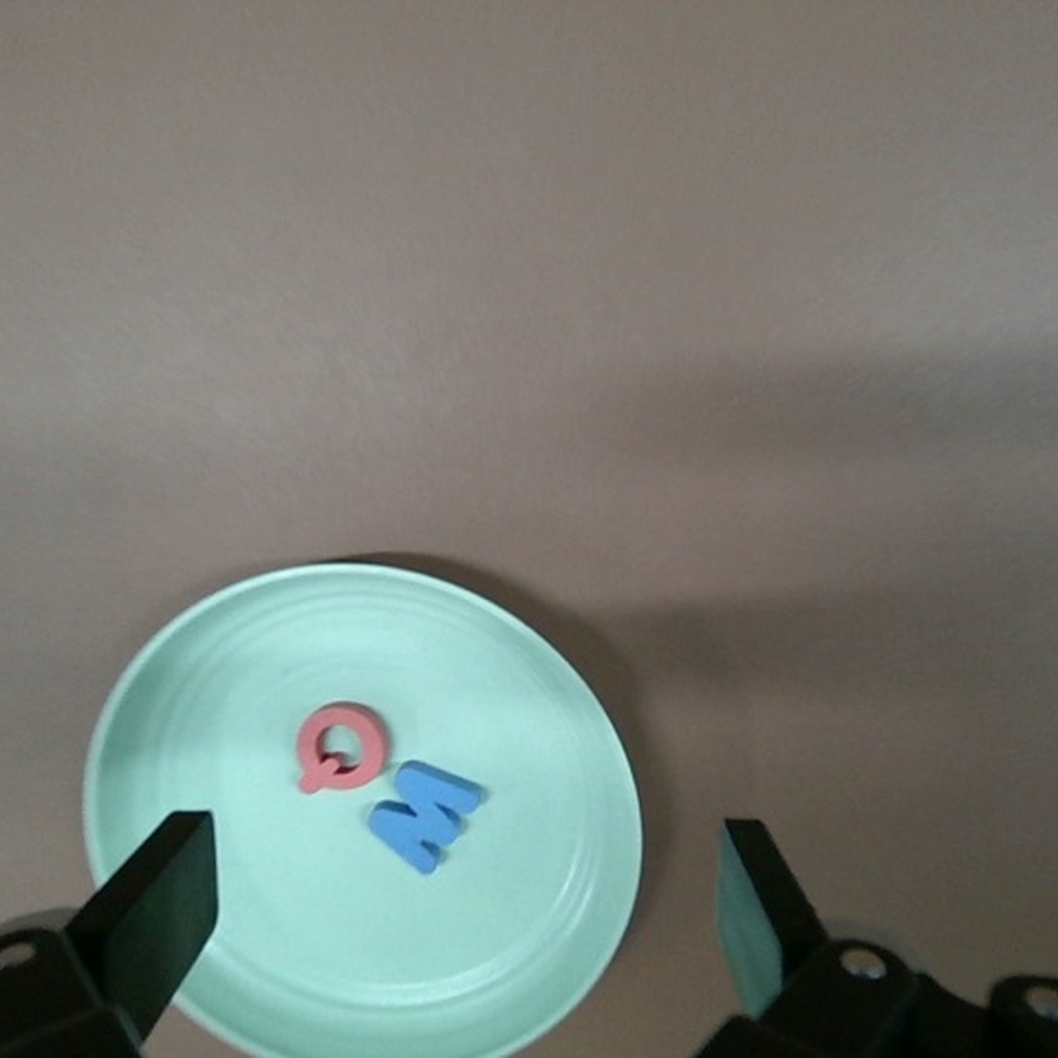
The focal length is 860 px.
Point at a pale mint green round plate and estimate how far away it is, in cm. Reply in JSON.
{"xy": [347, 953], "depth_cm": 33.1}
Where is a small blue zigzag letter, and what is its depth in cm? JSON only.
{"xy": [419, 827], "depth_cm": 31.6}
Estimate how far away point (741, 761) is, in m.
0.314
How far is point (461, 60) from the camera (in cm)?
27.9
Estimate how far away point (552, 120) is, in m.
0.280
